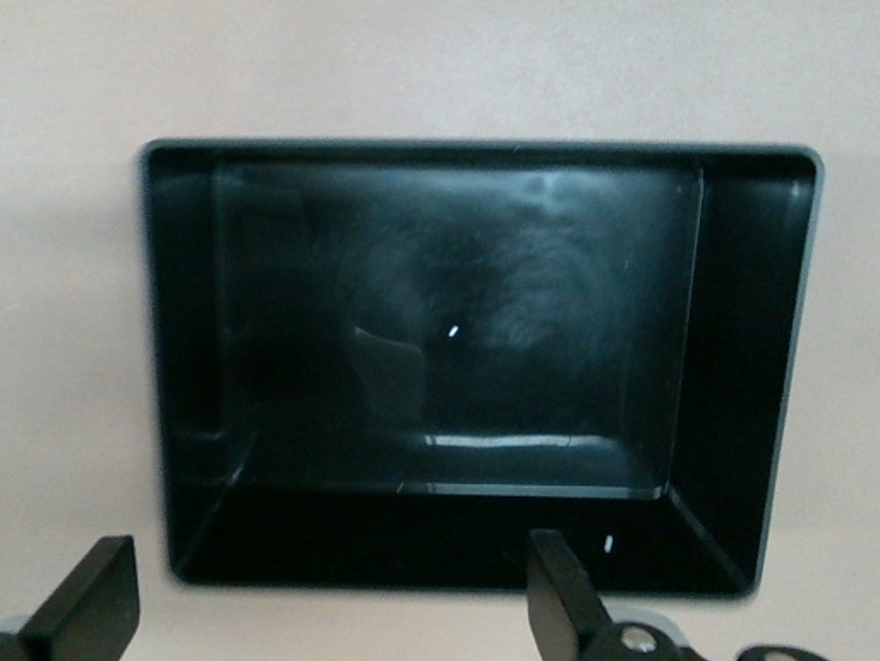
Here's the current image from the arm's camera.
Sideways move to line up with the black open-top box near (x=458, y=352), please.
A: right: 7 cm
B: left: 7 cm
A: right: 7 cm
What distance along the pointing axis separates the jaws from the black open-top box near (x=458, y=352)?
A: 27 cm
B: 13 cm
A: 27 cm
